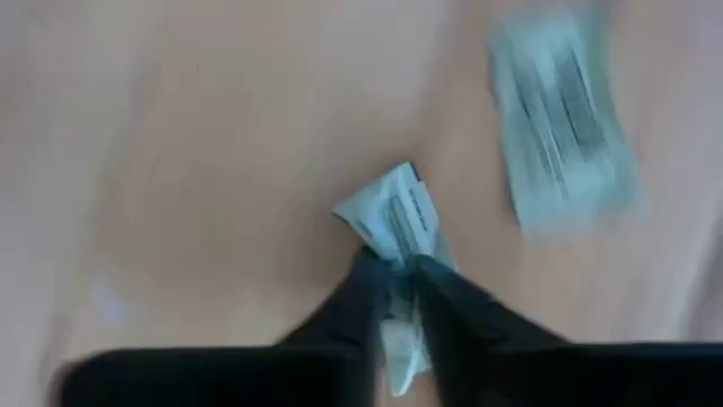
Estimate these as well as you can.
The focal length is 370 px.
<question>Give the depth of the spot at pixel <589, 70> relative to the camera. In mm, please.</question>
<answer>About 96 mm.</answer>
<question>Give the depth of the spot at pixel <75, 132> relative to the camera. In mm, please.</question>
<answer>About 93 mm.</answer>
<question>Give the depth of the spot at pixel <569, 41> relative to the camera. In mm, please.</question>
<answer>About 95 mm.</answer>
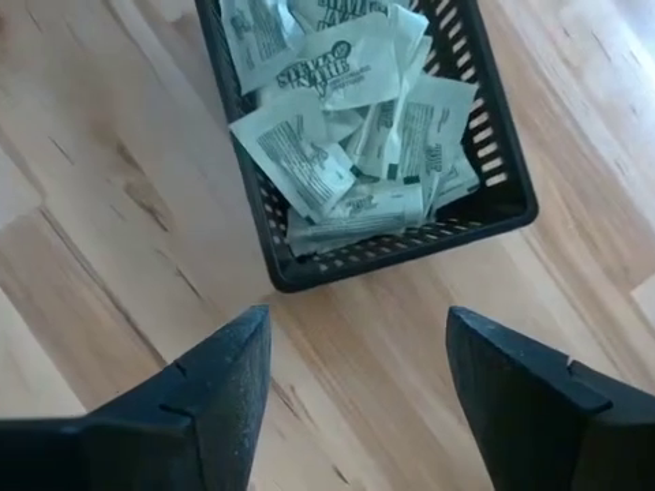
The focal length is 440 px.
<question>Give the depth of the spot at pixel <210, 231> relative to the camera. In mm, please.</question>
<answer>About 224 mm.</answer>
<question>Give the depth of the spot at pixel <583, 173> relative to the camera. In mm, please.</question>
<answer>About 244 mm.</answer>
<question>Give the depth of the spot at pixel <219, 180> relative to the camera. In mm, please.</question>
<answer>About 226 mm.</answer>
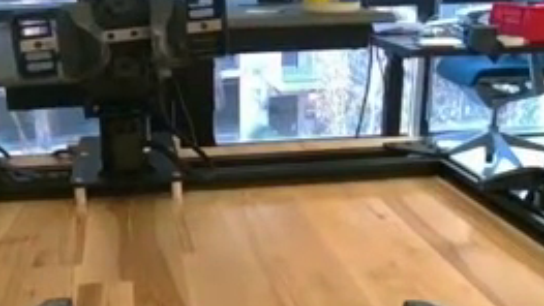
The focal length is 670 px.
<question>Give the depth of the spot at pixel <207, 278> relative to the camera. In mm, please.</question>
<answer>About 548 mm.</answer>
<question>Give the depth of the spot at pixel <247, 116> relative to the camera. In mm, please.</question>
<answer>About 3098 mm.</answer>
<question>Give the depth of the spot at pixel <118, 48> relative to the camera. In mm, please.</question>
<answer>About 571 mm.</answer>
